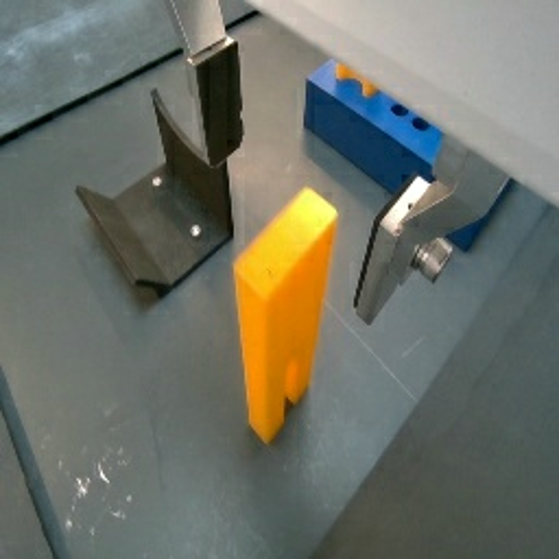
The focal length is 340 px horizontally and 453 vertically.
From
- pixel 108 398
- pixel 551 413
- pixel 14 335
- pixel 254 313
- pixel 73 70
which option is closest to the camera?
pixel 254 313

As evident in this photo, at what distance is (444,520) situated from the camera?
7.45 inches

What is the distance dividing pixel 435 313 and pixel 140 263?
0.28 m

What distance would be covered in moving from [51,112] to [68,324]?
10.40 inches

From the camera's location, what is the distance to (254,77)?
19.66 inches

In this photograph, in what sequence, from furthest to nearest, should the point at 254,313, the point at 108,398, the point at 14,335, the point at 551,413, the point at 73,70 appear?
1. the point at 73,70
2. the point at 14,335
3. the point at 108,398
4. the point at 551,413
5. the point at 254,313

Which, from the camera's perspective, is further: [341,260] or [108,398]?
[341,260]

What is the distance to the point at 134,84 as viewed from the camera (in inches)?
19.38

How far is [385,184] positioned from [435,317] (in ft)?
0.44

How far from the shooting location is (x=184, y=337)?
304 mm

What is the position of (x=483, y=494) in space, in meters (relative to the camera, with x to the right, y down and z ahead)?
(0.117, 0.089, 0.187)

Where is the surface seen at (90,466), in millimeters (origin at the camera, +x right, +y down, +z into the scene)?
(-138, 106, 255)

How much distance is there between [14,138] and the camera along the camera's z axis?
0.43 metres

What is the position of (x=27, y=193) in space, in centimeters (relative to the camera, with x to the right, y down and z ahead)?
(-28.3, -7.4, 38.8)

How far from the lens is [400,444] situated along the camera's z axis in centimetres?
24.8

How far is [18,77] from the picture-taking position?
17.05 inches

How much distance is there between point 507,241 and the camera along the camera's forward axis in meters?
0.35

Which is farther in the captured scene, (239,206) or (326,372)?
(239,206)

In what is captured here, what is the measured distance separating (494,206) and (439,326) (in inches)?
5.66

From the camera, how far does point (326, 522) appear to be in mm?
237

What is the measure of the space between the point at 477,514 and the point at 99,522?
0.24 m

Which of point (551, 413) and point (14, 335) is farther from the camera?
point (14, 335)

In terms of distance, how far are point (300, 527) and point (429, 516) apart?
0.09 m
